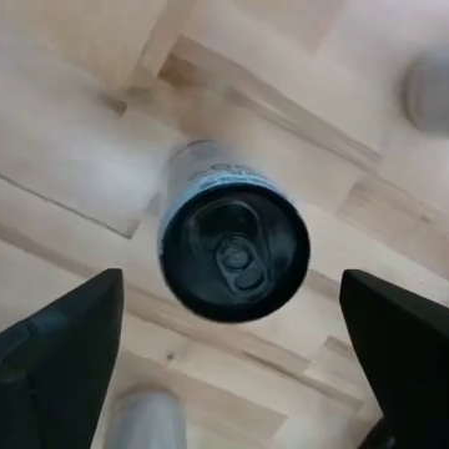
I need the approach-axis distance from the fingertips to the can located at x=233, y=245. approximately 0.039 m
